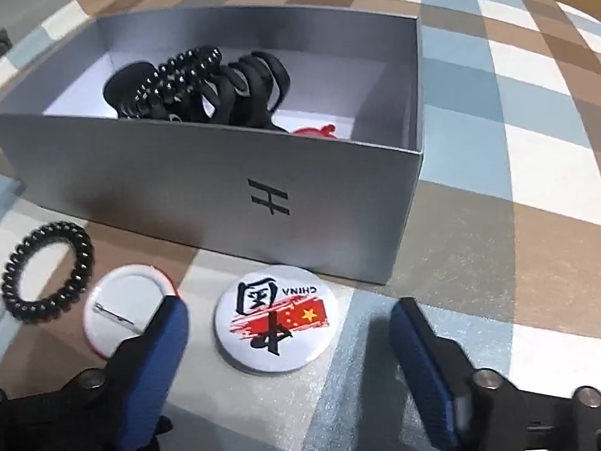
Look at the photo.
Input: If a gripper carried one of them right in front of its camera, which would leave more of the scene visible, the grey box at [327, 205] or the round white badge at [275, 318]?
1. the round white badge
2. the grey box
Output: 1
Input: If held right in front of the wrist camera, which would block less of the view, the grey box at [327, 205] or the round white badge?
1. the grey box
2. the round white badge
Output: 2
